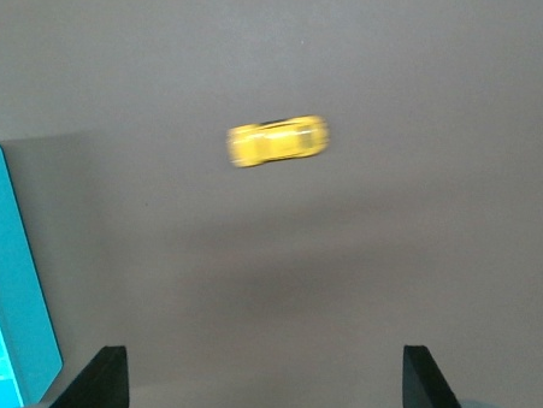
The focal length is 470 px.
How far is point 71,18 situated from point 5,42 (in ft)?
0.273

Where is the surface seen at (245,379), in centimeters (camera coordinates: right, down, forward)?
(-3.4, 22.9, 62.4)

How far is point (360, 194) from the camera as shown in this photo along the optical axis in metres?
0.564

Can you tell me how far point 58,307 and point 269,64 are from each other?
0.404 metres

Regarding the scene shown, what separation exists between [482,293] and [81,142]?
52.9cm

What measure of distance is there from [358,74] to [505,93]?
177mm

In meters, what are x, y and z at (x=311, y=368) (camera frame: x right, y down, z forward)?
(0.052, 0.214, 0.616)

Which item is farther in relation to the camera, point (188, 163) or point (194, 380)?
point (194, 380)

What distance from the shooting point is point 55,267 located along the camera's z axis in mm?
601

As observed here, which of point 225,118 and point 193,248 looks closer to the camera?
point 225,118

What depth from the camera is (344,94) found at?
0.539 metres

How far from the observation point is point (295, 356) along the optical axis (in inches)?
24.15

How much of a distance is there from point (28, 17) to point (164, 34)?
157 mm

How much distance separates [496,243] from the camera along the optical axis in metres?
0.570

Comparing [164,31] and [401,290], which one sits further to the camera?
[401,290]

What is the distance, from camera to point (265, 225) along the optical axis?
577 millimetres

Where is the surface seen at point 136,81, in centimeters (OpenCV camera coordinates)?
(-15.7, -14.4, 54.7)

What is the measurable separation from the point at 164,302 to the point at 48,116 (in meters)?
0.266

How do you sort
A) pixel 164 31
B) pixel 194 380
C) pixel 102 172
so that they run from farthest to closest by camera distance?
pixel 194 380, pixel 102 172, pixel 164 31

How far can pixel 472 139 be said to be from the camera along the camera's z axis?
54.3 cm

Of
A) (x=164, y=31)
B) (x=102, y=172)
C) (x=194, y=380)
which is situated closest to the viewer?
(x=164, y=31)

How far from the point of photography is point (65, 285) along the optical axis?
1.987ft

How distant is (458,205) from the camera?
1.842 feet
